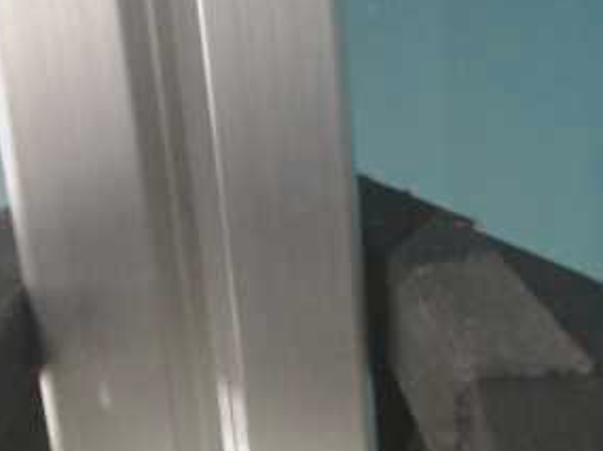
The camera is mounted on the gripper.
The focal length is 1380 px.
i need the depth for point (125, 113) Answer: 4.4 inches
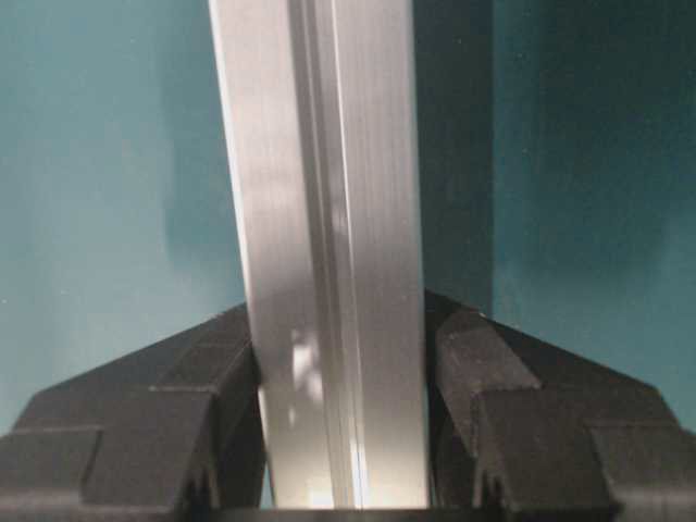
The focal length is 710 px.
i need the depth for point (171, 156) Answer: 6.4 inches
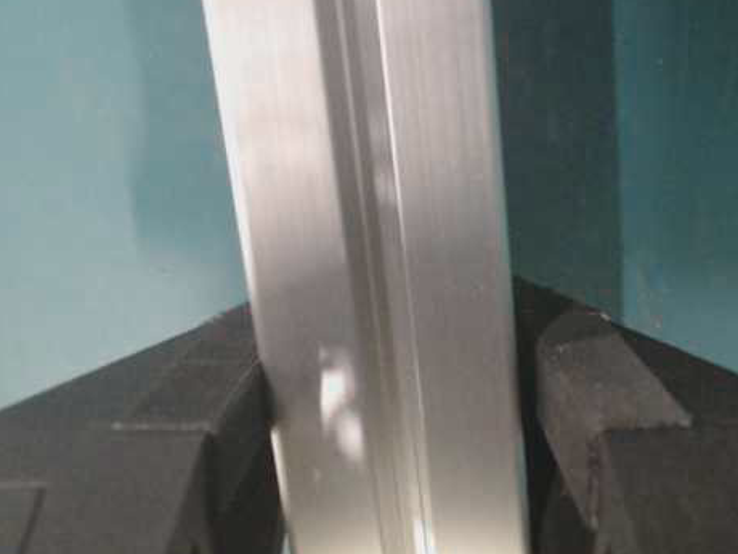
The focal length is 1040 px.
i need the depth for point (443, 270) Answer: 4.4 inches
